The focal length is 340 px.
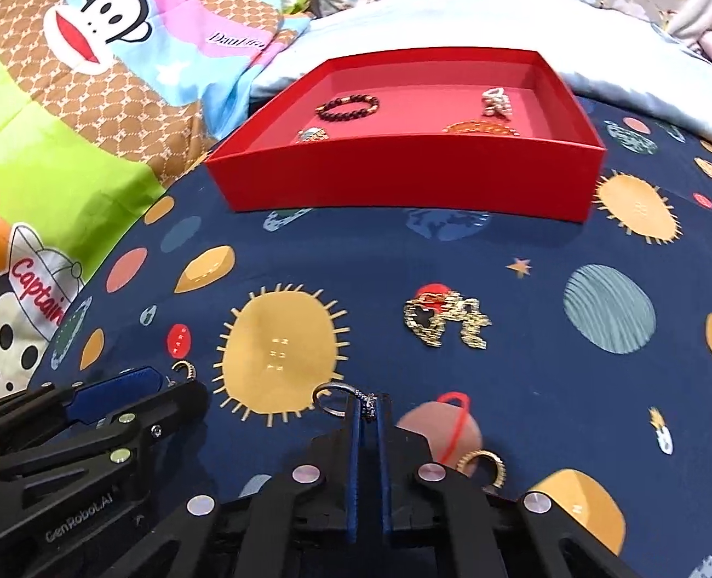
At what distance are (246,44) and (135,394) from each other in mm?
569

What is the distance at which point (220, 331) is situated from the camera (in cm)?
17.0

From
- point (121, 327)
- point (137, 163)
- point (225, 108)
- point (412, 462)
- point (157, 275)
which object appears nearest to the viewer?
point (412, 462)

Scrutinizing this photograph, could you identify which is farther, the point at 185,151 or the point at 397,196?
the point at 185,151

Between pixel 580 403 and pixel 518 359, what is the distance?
3.3 centimetres

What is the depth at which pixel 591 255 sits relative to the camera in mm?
145

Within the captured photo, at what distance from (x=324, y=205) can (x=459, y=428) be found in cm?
15.5

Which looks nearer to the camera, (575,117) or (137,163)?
(575,117)

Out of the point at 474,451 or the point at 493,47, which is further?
the point at 493,47

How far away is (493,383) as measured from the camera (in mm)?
122

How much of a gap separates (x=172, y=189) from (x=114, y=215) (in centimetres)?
7.1

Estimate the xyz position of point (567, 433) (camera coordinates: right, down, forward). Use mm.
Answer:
(80, 53, 102)

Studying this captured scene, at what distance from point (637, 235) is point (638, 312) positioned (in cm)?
5.9

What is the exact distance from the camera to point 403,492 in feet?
0.23

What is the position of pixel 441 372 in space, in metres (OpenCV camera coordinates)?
(0.034, 0.033, 0.131)

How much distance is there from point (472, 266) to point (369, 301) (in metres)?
0.05

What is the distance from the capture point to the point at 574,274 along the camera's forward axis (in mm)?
141

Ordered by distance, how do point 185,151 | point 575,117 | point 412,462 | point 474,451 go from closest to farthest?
point 412,462 < point 474,451 < point 575,117 < point 185,151

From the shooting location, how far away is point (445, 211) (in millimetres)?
182

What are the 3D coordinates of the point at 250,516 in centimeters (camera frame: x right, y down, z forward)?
(-2.3, 4.8, 5.8)

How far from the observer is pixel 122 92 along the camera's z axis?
316mm

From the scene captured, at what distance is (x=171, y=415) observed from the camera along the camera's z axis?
115mm

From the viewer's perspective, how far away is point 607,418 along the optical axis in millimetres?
99
